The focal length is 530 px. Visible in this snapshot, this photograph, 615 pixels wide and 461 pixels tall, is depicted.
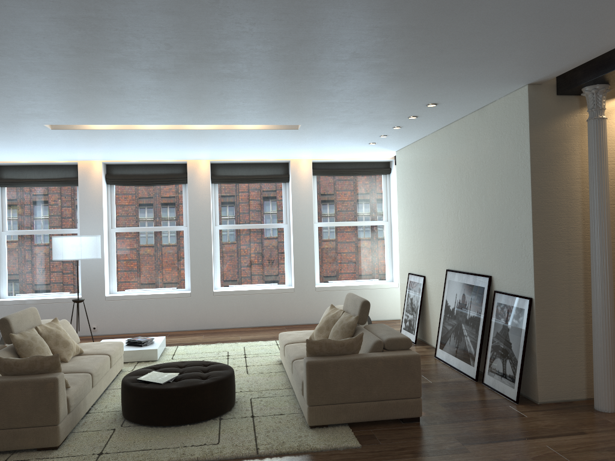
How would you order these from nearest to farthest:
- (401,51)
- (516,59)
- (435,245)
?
(401,51) → (516,59) → (435,245)

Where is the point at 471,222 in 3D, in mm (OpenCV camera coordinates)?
(1920, -95, 6250)

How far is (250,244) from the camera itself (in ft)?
32.5

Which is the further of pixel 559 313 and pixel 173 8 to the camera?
pixel 559 313

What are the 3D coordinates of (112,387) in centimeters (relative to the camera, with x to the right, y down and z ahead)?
(-214, 173, 585)

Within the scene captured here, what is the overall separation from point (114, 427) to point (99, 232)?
523cm

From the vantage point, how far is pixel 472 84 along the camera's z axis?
4970 millimetres

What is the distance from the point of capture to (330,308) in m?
6.37

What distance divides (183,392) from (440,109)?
3.99 meters

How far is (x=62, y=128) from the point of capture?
643 cm

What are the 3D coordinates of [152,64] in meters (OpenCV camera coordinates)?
(-1.20, -1.29, 4.12)

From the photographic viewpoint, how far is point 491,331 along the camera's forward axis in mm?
5639

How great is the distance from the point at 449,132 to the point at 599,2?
3578 mm

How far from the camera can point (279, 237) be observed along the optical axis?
32.8ft

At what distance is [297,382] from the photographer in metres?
4.98

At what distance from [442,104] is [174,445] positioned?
421 cm

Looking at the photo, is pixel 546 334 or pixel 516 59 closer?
pixel 516 59

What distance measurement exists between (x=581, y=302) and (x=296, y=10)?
381cm

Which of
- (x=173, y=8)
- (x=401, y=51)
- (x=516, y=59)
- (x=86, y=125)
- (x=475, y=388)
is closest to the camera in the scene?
(x=173, y=8)

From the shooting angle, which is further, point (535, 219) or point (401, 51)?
point (535, 219)

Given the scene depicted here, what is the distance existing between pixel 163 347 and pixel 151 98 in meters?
3.91

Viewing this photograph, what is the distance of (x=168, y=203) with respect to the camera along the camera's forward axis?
9739 millimetres

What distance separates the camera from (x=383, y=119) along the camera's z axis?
6.37 metres
